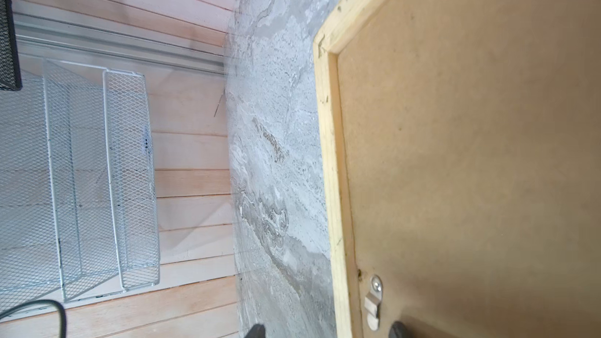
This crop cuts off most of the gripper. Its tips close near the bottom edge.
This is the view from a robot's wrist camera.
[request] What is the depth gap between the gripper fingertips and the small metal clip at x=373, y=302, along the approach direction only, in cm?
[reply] Close to 1.8 cm.
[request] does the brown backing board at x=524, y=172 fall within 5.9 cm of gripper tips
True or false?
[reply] False
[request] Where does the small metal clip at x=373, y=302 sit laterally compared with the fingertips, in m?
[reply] Roughly 0.022 m to the right.
